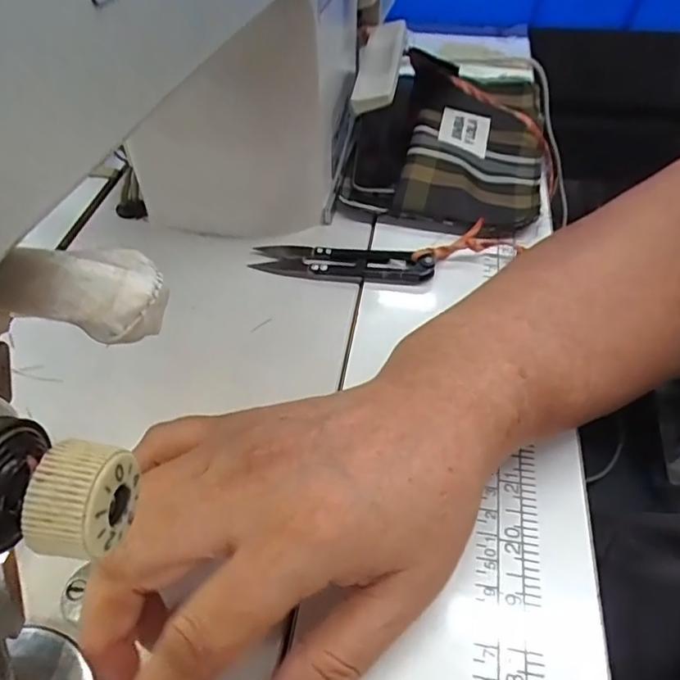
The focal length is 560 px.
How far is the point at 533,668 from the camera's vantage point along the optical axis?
0.616ft

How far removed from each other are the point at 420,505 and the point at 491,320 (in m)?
0.08

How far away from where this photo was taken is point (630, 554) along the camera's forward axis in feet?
1.14

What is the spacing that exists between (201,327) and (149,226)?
0.10m

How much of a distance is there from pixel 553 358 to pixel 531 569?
0.259 ft

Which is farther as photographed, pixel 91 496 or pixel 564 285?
pixel 564 285

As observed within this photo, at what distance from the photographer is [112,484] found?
0.315 feet

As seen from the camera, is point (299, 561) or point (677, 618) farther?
point (677, 618)

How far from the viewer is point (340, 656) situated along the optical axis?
170 mm

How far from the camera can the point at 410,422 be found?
0.19 m

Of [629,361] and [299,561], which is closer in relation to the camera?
[299,561]

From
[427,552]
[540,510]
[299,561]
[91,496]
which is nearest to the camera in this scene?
[91,496]

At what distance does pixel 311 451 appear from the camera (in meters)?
0.18

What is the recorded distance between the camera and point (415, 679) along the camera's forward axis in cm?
18.3

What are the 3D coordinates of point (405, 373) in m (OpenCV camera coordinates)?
(0.025, 0.013, 0.214)

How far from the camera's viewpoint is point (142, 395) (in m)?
0.27

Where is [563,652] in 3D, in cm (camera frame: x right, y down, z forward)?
(7.6, 10.6, 19.1)

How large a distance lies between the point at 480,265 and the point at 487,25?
0.36 meters

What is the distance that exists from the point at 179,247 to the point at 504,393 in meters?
0.22

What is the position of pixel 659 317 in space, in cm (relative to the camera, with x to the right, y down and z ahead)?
(13.7, -1.0, 24.1)

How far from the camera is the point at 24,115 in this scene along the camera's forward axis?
1.666 feet

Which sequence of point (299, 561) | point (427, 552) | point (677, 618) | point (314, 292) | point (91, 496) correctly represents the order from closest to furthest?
point (91, 496)
point (299, 561)
point (427, 552)
point (314, 292)
point (677, 618)

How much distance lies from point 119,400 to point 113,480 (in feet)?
0.60
